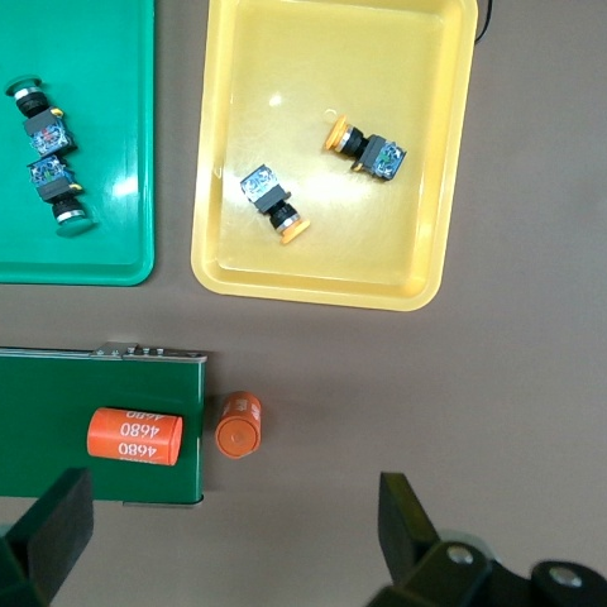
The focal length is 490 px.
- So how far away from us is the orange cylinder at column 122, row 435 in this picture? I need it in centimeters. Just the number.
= 46.7
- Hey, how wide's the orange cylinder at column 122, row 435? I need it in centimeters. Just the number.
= 4.8
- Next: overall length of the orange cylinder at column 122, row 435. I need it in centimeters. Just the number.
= 8.7
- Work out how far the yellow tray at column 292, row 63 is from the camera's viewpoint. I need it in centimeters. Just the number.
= 51.2
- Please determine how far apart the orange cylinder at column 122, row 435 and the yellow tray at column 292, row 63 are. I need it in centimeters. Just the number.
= 41.5
